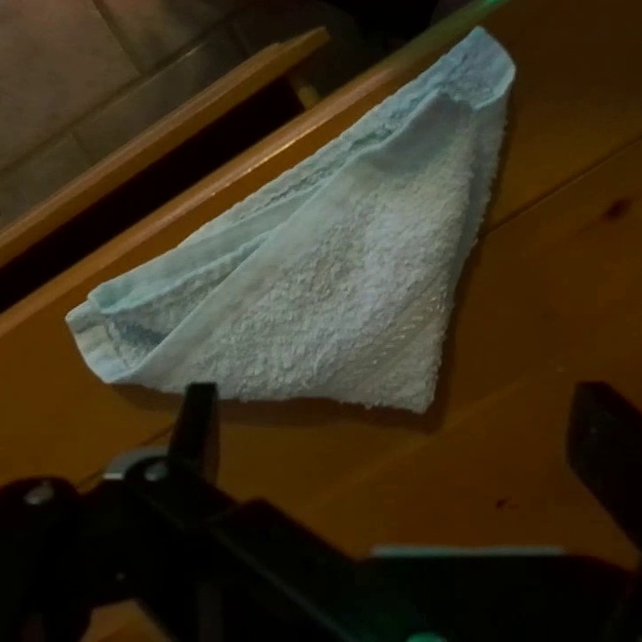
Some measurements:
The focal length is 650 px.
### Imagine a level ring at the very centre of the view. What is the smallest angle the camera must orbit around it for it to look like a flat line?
72 deg.

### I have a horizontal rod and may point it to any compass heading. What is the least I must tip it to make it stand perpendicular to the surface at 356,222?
76 deg.

